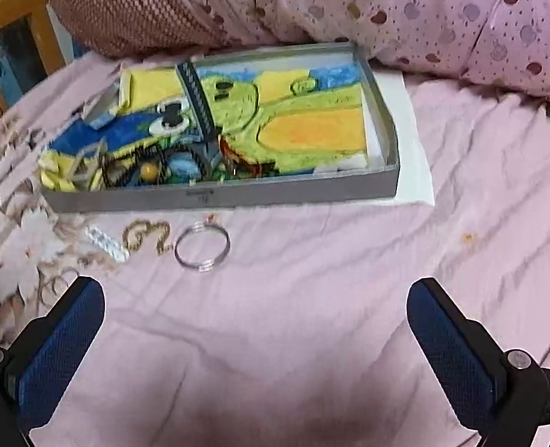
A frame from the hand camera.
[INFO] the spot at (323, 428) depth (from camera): 0.176 m
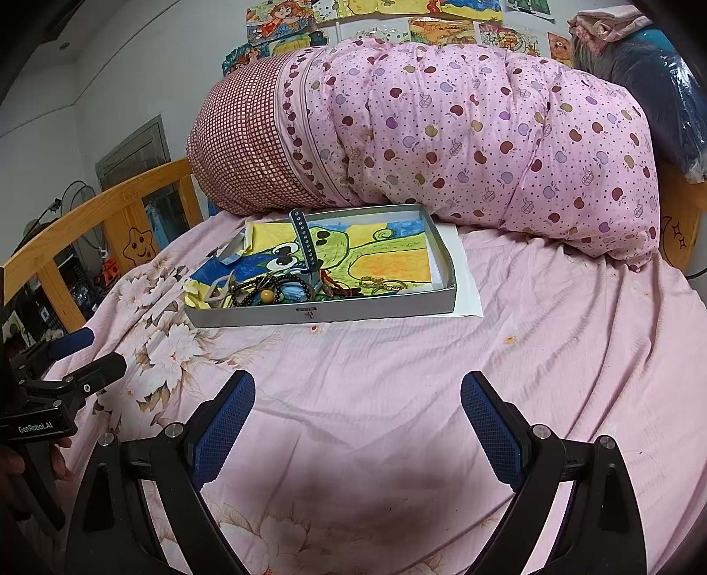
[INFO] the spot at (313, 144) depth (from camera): 0.413 m
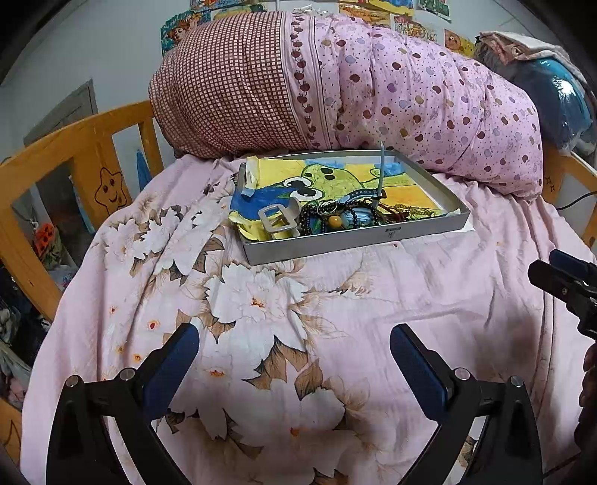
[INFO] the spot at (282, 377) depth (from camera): 0.163 m
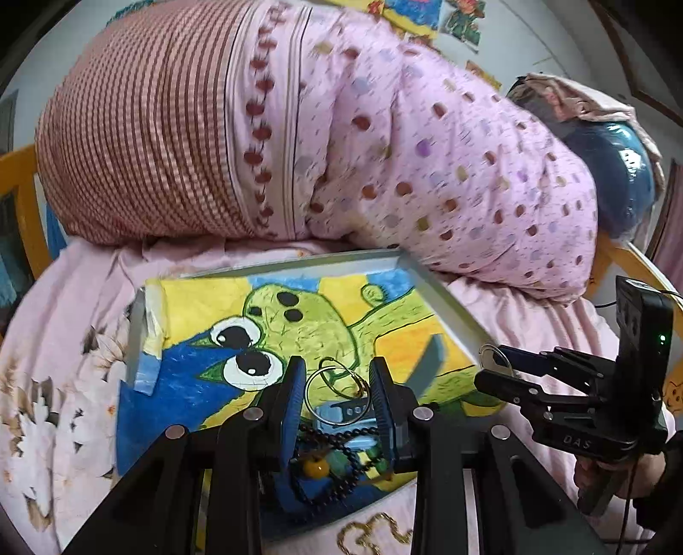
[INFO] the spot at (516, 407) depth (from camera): 0.230 m
